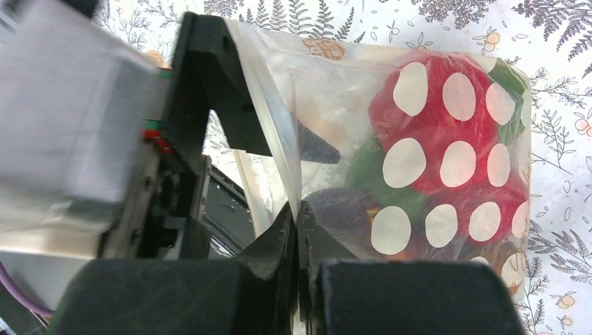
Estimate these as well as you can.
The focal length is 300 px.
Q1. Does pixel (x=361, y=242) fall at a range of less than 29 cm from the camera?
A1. yes

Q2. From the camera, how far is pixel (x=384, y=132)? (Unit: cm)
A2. 16.9

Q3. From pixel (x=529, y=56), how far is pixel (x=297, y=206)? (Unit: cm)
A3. 27.2

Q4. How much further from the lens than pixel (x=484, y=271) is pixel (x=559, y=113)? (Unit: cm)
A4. 22.7

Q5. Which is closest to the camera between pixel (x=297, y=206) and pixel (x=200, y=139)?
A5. pixel (x=297, y=206)

